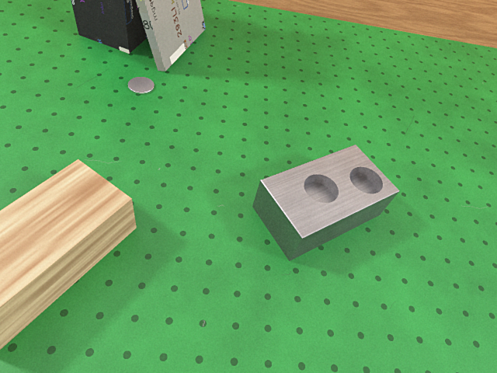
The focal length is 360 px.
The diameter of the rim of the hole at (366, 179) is 1.0 in.
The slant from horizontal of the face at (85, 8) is 90°.
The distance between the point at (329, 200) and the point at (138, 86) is 8.1 in.
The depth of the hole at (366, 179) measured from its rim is 0.4 in.
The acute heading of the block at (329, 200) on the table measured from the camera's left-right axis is 31°.
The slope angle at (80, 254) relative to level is 90°.
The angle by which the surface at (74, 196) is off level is 0°.
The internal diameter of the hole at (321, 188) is 1.0 in.
